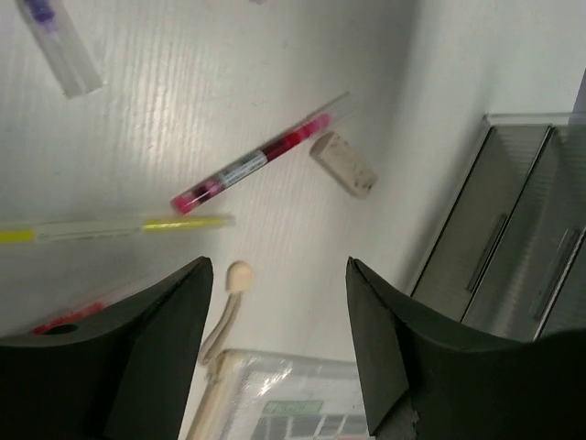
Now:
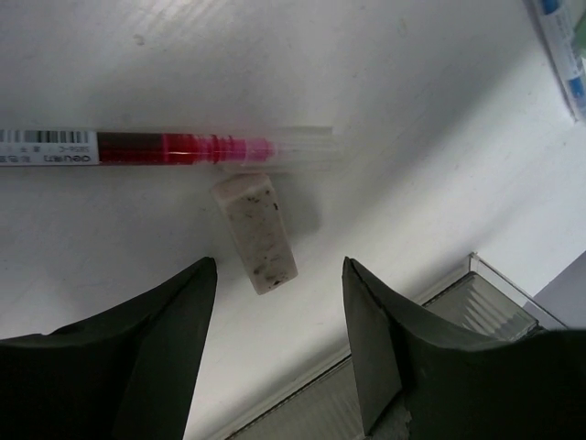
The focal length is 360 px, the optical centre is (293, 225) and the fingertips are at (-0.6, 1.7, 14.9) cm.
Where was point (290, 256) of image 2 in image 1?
[368, 167]
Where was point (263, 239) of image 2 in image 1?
[349, 164]
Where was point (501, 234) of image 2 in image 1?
[498, 88]
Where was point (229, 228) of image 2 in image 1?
[331, 166]
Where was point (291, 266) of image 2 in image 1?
[372, 173]
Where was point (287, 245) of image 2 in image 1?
[363, 162]
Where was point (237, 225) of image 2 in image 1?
[333, 162]
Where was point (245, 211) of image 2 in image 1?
[333, 152]
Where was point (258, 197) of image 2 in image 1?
[335, 142]
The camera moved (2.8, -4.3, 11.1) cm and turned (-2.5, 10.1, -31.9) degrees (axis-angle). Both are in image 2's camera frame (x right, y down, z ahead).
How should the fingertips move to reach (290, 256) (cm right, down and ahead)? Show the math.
In image 1: (368, 167)
Lens distortion: small
Corrected for the turn = (368, 167) rotated by (2.5, -10.1, 31.9) degrees = (330, 184)
Parallax in y = 184 - 256 = -72 px
Pixels from centre = 184 - 225 = -41 px
Depth = (focal length * move down - pixels from centre * move ahead) / parallax = (360 * (-4.3) - (-41) * 11.1) / (-72) = (-1548 - (-455.1)) / (-72) = -1092.9 / (-72) = 15.2 cm
Right of the camera = (x - centre x) * depth / focal length = (290 - 293) * 15.2 / 360 = -0.1 cm
Down from the camera = (y - centre y) * depth / focal length = (256 - 225) * 15.2 / 360 = 1.3 cm
Offset = (right, down, depth) - fingertips = (-0.1, 1.3, 15.2) - (-0.6, 1.7, 14.9) = (0.5, -0.4, 0.3) cm
Would the fingertips close on that exact spot? maybe
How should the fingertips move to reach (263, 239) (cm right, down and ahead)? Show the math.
In image 1: (349, 164)
Lens distortion: small
Corrected for the turn = (349, 164) rotated by (2.5, -10.1, 31.9) degrees = (316, 171)
Parallax in y = 171 - 239 = -68 px
Pixels from centre = 171 - 225 = -54 px
Depth = (focal length * move down - pixels from centre * move ahead) / parallax = (360 * (-4.3) - (-54) * 11.1) / (-68) = (-1548 - (-599.4)) / (-68) = -948.6 / (-68) = 14.0 cm
Right of the camera = (x - centre x) * depth / focal length = (263 - 293) * 14.0 / 360 = -1.2 cm
Down from the camera = (y - centre y) * depth / focal length = (239 - 225) * 14.0 / 360 = 0.5 cm
Offset = (right, down, depth) - fingertips = (-1.2, 0.5, 14.0) - (-0.6, 1.7, 14.9) = (-0.6, -1.2, -0.9) cm
Would the fingertips close on that exact spot? maybe
